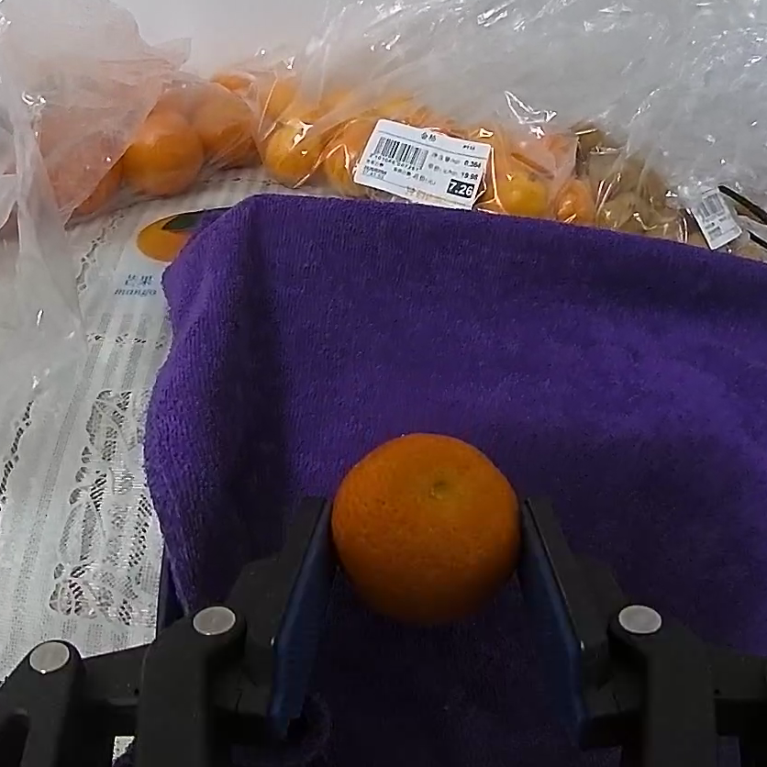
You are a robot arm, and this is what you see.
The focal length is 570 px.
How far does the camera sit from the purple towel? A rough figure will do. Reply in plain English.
It's 194mm away.

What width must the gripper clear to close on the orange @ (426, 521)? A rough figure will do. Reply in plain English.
That'd be about 36mm.

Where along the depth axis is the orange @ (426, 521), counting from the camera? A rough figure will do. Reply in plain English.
101mm.

